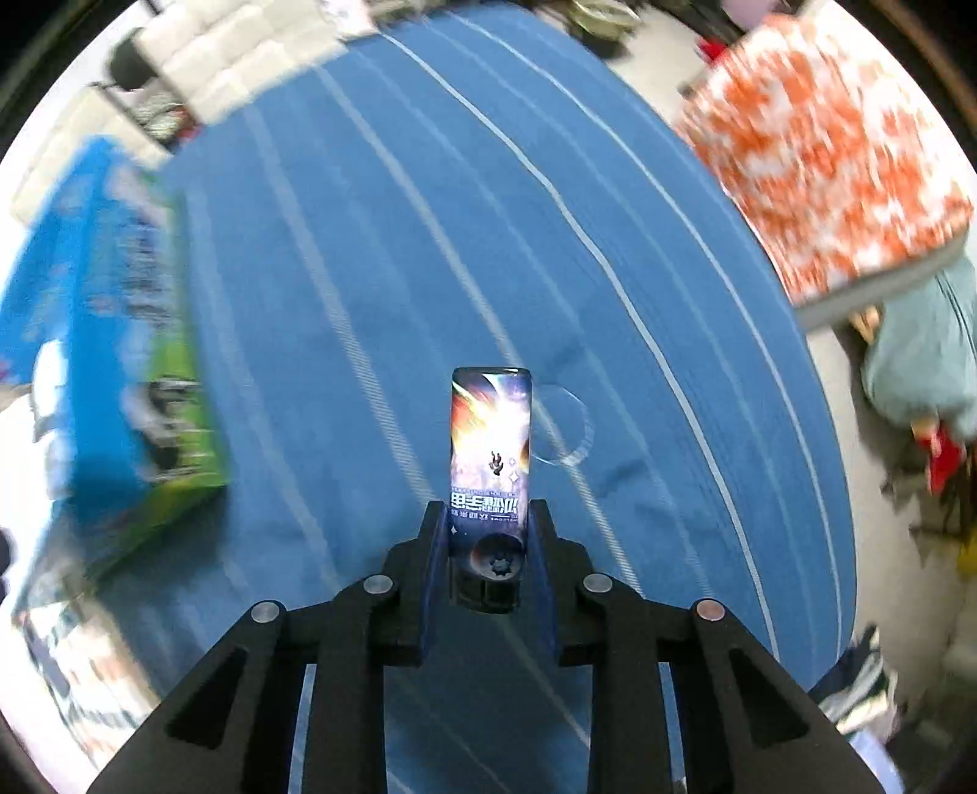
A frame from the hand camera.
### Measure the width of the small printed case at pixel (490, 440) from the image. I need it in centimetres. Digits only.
2.3

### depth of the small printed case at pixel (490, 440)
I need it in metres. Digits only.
0.113

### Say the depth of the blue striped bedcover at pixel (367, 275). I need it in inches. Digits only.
8.0

